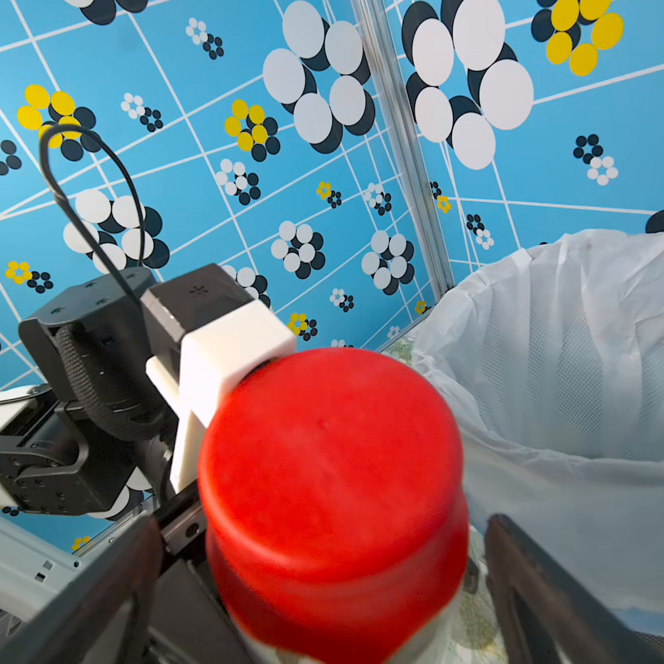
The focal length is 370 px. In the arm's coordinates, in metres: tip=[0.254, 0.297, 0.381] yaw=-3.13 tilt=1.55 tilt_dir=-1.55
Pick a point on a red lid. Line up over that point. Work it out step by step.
Red lid: at (378, 515)
Spot straight below the gripper: (314, 535)
Gap right in the image ~ 0.020 m
Gap up in the image ~ -0.011 m, ignoring height (the point only appears above the landing spot because of the viewpoint)
Image right, in the arm's axes = (cos(yaw), sin(yaw)) = (cos(-3.13), sin(-3.13)) = (-1.000, -0.012)
Image up, in the arm's axes = (-sin(yaw), cos(yaw)) = (0.012, -1.000)
Move = gap right * image right + gap up * image up = 0.020 * (-1.000, -0.012) + (-0.011) * (0.012, -1.000) = (-0.020, 0.011) m
Target = tip + move = (0.254, 0.297) + (-0.020, 0.011) = (0.234, 0.308) m
Distance to move = sqrt((-0.020)**2 + 0.011**2) = 0.023 m
Already lined up (within 0.02 m)? 0.023 >= 0.02, so no
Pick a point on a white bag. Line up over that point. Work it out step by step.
White bag: at (621, 361)
Spot straight below the gripper: (314, 535)
Gap right in the image ~ 0.230 m
Gap up in the image ~ 0.234 m
Image right, in the arm's axes = (cos(yaw), sin(yaw)) = (cos(-3.13), sin(-3.13)) = (-1.000, -0.012)
Image up, in the arm's axes = (-sin(yaw), cos(yaw)) = (0.012, -1.000)
Move = gap right * image right + gap up * image up = 0.230 * (-1.000, -0.012) + 0.234 * (0.012, -1.000) = (-0.227, -0.237) m
Target = tip + move = (0.254, 0.297) + (-0.227, -0.237) = (0.027, 0.060) m
Distance to move = sqrt((-0.227)**2 + (-0.237)**2) = 0.328 m
Already lined up (within 0.02 m)? 0.328 >= 0.02, so no
